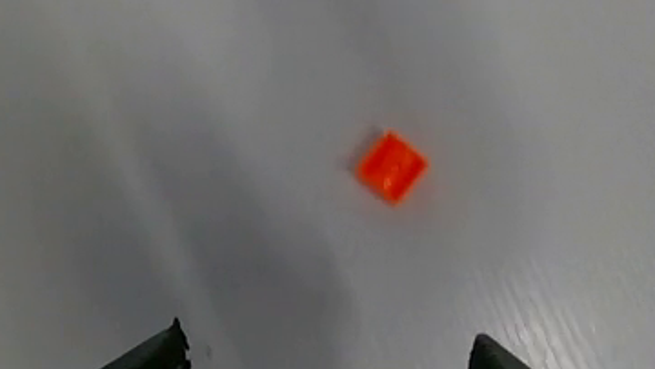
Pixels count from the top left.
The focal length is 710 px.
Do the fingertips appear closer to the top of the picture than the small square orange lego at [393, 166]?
no
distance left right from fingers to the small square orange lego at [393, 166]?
1.7 centimetres right
